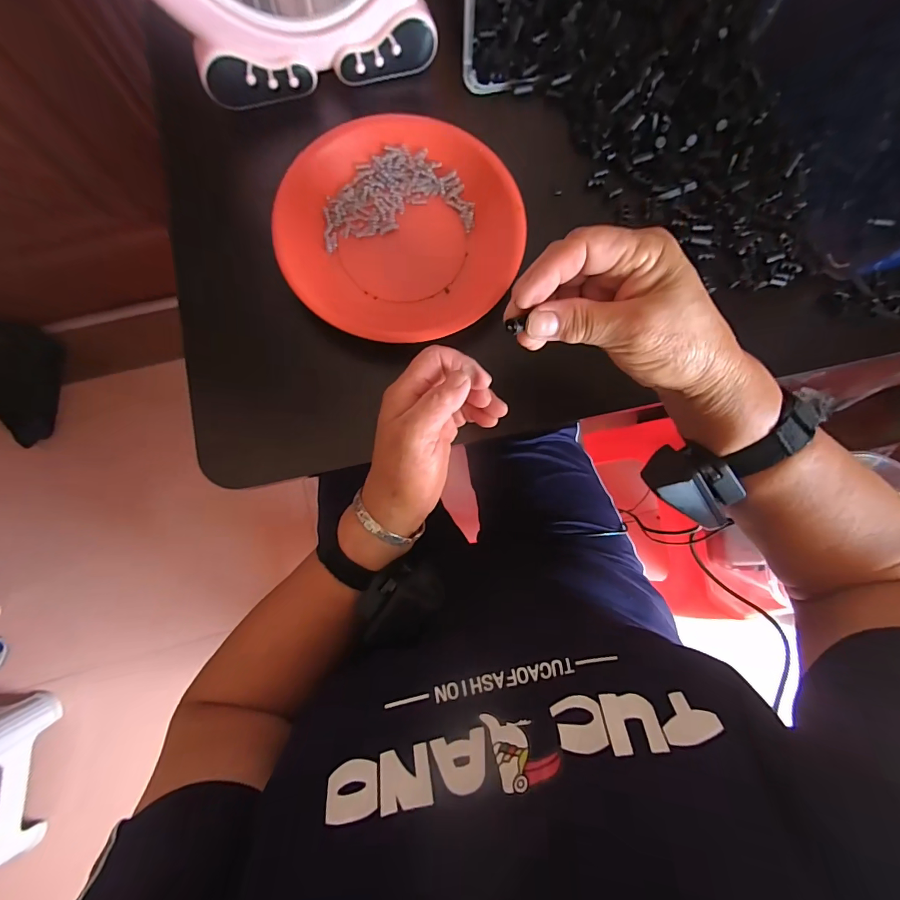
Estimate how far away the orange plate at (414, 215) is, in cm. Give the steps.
Endpoints: (272, 228), (527, 228)
Actual size ≈ 21.2 cm
Apparent size = 527 - 272 = 255 px
Focal length ≈ 410 px
Depth = focal length × actual size / apparent size = 410 × 21.2 / 255 = 34.1 cm
